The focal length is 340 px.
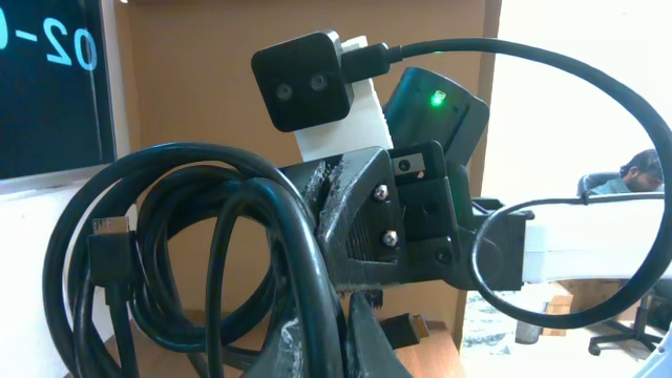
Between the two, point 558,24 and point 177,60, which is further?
point 558,24

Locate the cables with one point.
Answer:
(159, 264)

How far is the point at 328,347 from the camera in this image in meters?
0.069

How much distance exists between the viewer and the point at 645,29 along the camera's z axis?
2.121 metres

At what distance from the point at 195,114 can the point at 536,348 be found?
2.299 metres

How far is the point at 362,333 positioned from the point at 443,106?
200 mm

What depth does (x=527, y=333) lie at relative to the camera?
207.6cm

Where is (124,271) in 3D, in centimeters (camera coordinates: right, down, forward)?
(-8.7, 3.4, 13.9)

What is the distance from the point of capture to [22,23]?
0.628 metres

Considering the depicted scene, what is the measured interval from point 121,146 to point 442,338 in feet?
3.057

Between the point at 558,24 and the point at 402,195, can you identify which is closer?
the point at 402,195

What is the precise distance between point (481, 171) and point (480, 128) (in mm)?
572

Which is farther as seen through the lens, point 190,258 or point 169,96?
point 190,258

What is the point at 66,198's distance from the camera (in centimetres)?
67.6

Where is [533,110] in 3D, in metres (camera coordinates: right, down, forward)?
(1.295, -0.519, 2.223)

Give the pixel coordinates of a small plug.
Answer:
(106, 257)

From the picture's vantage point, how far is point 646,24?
211.6 centimetres

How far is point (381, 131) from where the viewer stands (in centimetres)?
18.4

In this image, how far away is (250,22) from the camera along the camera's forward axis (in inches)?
30.09
